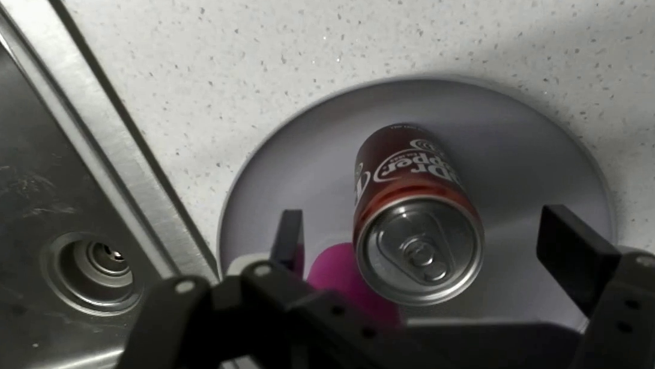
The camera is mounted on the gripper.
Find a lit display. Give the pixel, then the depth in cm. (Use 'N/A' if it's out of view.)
N/A
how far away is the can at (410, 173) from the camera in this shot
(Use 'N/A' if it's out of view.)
19.2 cm
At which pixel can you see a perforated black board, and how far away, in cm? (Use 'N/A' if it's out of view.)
N/A
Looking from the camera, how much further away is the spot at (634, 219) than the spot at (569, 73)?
3.8 cm
